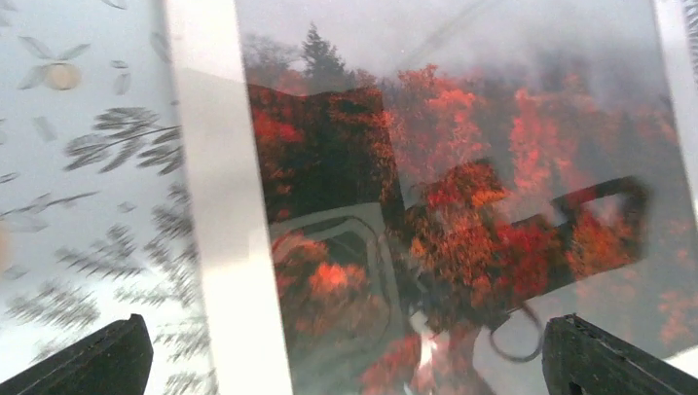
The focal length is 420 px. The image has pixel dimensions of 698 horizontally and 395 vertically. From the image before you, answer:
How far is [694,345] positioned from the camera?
24.9 cm

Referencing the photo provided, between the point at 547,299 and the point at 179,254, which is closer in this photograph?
the point at 179,254

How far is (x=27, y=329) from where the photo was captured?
129mm

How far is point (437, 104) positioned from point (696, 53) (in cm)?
21.7

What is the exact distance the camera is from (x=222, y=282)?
0.152m

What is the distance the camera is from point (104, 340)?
0.079 metres

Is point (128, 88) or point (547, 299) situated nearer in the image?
point (128, 88)

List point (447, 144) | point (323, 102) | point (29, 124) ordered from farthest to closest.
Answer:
point (447, 144), point (323, 102), point (29, 124)

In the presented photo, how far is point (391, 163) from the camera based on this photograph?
179 millimetres

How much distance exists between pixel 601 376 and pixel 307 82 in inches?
5.29

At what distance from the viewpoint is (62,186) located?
135mm

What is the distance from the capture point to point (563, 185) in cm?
21.7

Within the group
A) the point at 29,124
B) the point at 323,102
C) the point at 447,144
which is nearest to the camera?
the point at 29,124

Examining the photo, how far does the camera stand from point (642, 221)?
239 millimetres

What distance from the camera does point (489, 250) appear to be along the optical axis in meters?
0.196

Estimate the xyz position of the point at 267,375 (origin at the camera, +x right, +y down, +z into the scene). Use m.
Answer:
(-0.031, 0.066, 0.157)

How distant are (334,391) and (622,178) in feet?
0.634

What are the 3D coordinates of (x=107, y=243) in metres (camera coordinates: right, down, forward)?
(-0.082, 0.016, 0.140)

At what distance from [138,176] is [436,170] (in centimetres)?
12.0

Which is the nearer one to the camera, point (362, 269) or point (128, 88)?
point (128, 88)

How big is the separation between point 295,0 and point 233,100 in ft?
0.161

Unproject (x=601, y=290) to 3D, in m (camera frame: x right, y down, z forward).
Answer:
(0.131, 0.048, 0.223)

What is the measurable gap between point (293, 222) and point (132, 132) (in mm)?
65
